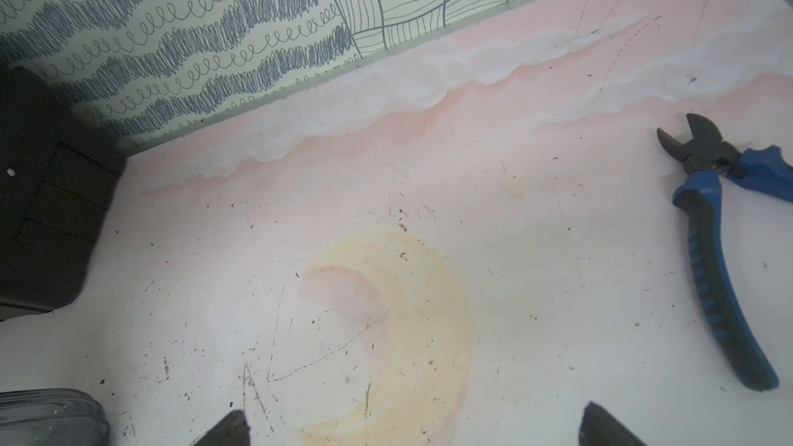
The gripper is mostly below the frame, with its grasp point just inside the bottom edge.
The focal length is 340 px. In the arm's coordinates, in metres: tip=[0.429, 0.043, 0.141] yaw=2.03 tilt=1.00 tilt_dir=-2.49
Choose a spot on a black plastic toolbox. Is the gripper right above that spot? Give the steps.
Black plastic toolbox: pixel (25, 172)
Spot straight below the gripper: (470, 433)
Error right in the picture ≈ -0.381 m
Error up in the picture ≈ 0.192 m
Picture right, in the arm's axes = (cos(yaw), sin(yaw)) = (cos(2.03), sin(2.03)) = (-0.443, 0.896)
Picture up, in the arm's axes = (-sin(yaw), cos(yaw)) = (-0.896, -0.443)
Move = error right × picture right + error up × picture up = -0.381 × (-0.443, 0.896) + 0.192 × (-0.896, -0.443) = (-0.003, -0.426) m
Target = tip + move = (0.429, 0.043) + (-0.003, -0.426) = (0.426, -0.383) m
Length of the move = √((-0.003)² + (-0.426)²) = 0.426 m
Lined up (within 0.02 m)? 0.426 ≥ 0.02, so no
